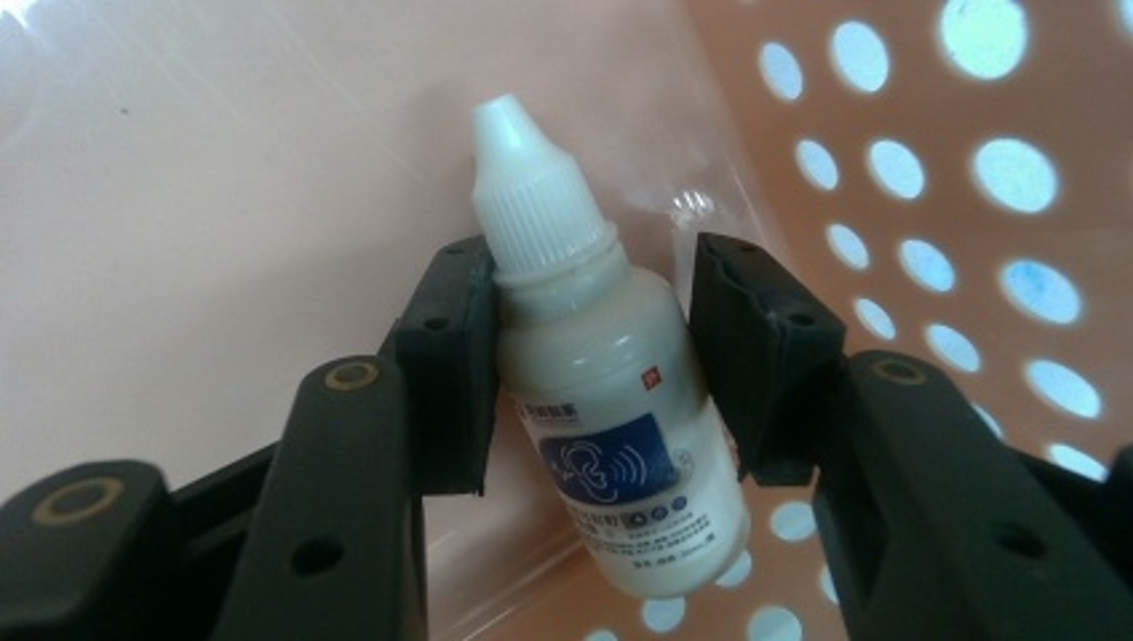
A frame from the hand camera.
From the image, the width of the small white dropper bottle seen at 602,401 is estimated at 2.9 cm.
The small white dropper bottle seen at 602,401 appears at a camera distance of 8.6 cm.
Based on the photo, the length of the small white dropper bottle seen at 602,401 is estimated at 8.5 cm.
